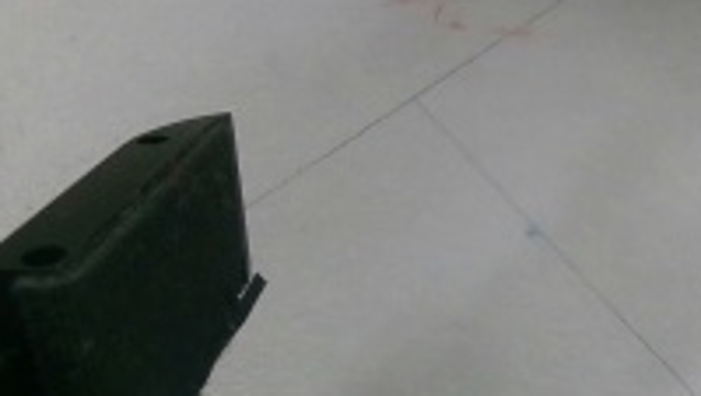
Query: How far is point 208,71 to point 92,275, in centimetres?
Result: Around 12 cm
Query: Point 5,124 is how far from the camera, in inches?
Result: Around 7 in
